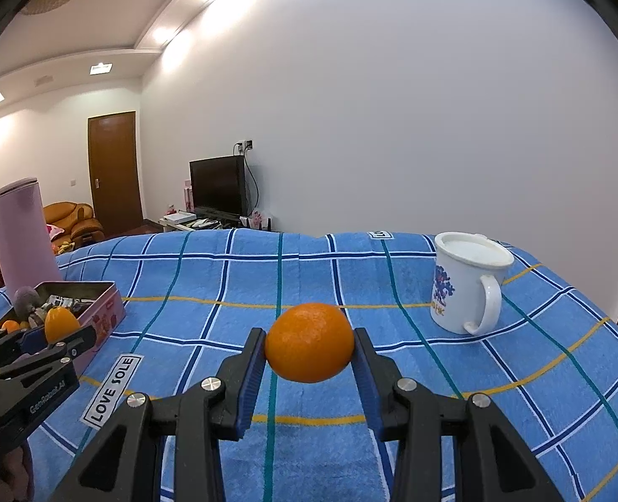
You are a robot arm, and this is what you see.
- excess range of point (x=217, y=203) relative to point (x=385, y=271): 163.9cm.
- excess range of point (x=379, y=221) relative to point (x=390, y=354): 110.0cm.
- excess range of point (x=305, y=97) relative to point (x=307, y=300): 105.6cm.
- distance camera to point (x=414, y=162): 112.2cm.
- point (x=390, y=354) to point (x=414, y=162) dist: 112.3cm.
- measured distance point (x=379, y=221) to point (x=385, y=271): 103.4cm.
